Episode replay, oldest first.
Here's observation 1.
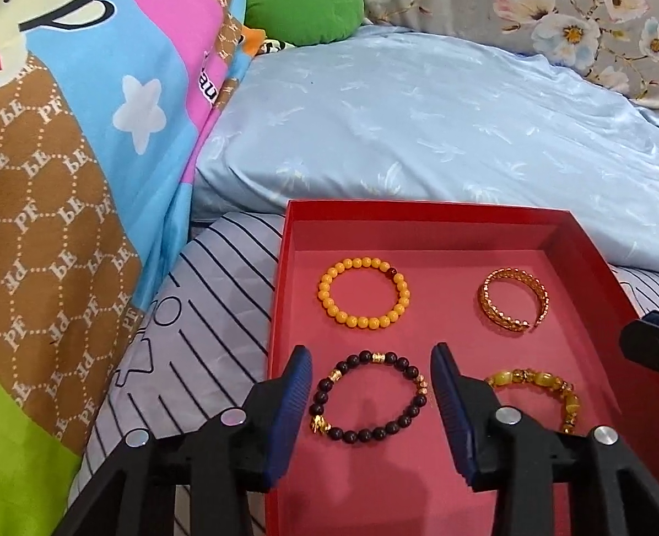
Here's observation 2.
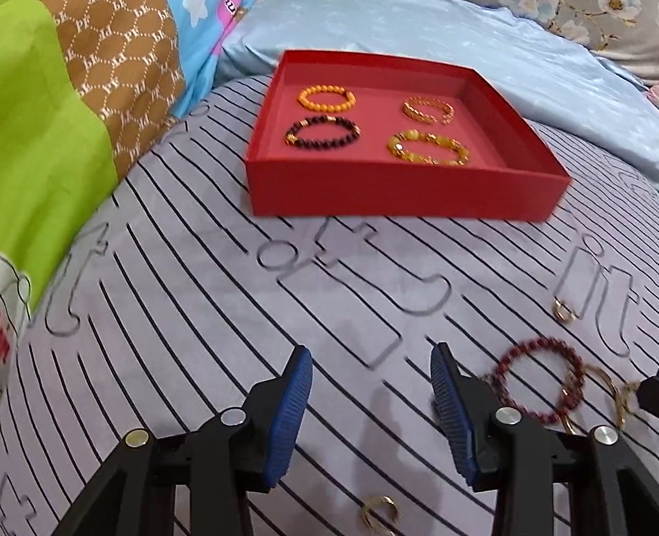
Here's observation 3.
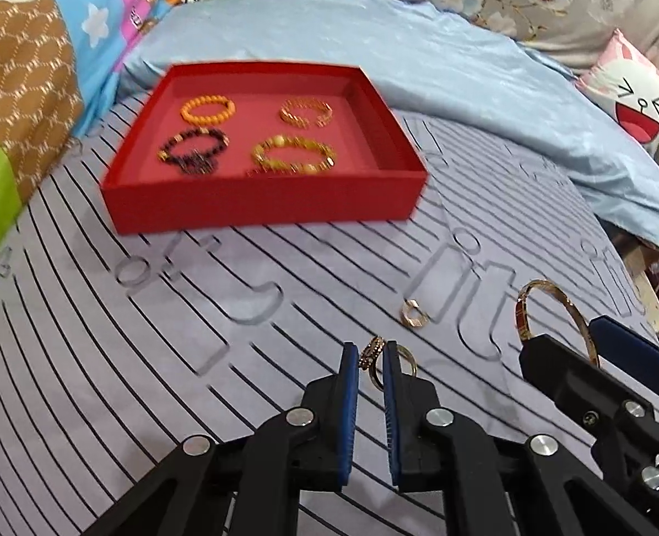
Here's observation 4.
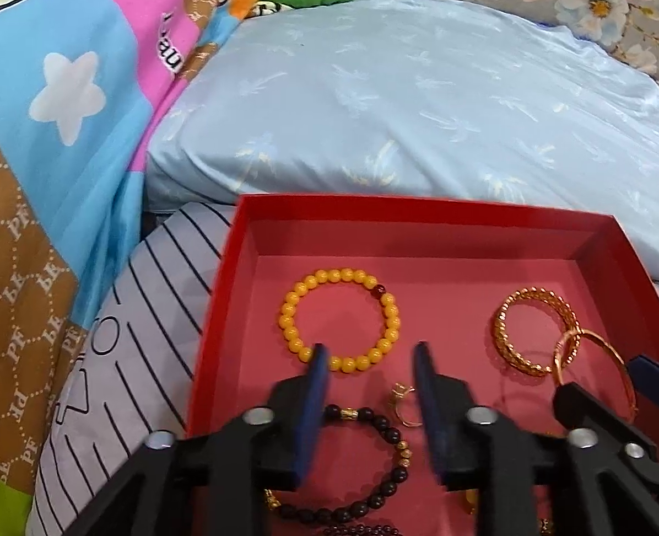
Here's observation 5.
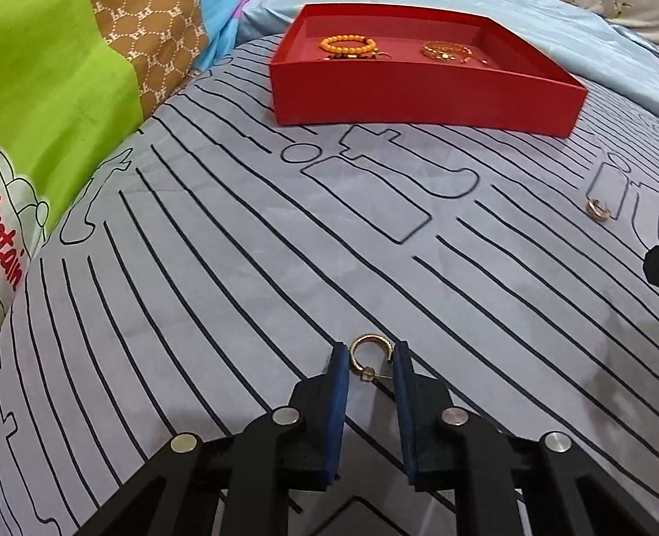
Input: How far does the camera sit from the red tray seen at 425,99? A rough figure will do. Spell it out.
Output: Eight inches
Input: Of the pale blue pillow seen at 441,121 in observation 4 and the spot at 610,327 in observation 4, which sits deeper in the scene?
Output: The pale blue pillow seen at 441,121 in observation 4
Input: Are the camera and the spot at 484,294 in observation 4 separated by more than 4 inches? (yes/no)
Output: Yes
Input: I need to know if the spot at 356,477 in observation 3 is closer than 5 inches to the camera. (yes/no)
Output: No
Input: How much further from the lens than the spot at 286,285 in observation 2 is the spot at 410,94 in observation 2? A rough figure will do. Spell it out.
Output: Seven inches
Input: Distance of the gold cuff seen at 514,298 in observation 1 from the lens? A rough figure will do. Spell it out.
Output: Nine inches
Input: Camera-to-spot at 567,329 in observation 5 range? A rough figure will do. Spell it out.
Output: Five inches
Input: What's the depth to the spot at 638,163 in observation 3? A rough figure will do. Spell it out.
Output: Twenty-one inches
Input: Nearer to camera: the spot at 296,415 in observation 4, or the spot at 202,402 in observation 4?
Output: The spot at 296,415 in observation 4
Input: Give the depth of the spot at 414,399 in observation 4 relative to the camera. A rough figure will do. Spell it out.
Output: Six inches
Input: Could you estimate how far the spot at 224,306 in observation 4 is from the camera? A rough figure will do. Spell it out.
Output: Six inches
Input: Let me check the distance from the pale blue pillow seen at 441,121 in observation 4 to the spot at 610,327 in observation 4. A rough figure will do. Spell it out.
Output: Eight inches
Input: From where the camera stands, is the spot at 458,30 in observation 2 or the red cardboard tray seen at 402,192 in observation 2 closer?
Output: The red cardboard tray seen at 402,192 in observation 2
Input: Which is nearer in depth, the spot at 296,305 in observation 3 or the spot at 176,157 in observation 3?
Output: The spot at 296,305 in observation 3
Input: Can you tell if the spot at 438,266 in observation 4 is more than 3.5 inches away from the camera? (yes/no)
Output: Yes
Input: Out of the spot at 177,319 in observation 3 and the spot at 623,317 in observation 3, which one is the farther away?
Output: The spot at 623,317 in observation 3
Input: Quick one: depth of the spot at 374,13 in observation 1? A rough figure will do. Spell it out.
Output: Thirty inches
